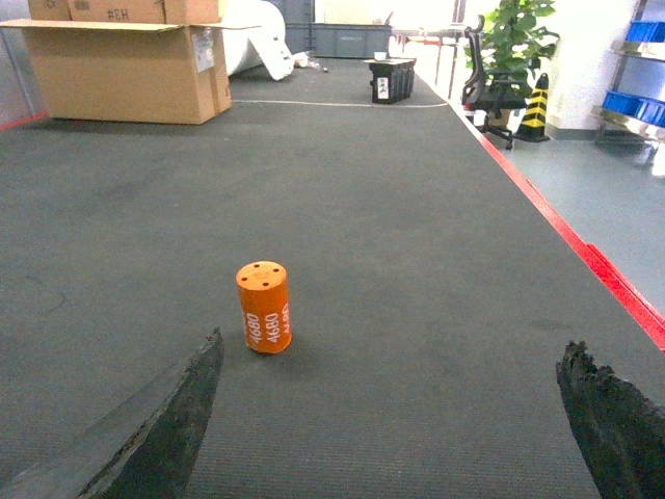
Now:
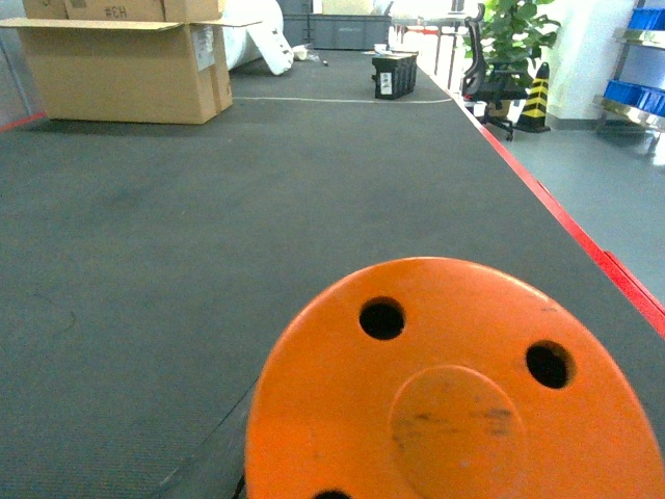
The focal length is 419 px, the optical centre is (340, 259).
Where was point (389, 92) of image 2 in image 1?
[385, 96]
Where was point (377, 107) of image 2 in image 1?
[373, 111]
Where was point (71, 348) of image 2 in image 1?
[58, 325]
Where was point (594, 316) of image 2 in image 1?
[573, 303]
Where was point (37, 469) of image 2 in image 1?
[19, 432]
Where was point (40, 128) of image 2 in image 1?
[41, 126]
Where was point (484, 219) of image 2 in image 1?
[471, 214]
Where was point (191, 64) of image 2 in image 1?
[191, 66]
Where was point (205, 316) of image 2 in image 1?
[191, 298]
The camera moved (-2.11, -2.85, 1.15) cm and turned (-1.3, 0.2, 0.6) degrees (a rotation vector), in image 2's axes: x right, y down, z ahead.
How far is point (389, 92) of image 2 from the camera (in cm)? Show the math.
In image 1: (385, 96)
Lens distortion: small
Corrected for the turn = (385, 96) rotated by (1.3, -0.2, -0.6) degrees = (382, 85)
Parallax in x = 382 - 389 = -7 px, too small to triangulate
Estimated depth ≈ 145.2 cm
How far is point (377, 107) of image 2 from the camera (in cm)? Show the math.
In image 1: (373, 111)
Lens distortion: small
Corrected for the turn = (373, 111) rotated by (1.3, -0.2, -0.6) degrees = (370, 100)
Parallax in x = 370 - 377 = -7 px, too small to triangulate
Estimated depth ≈ 135.2 cm
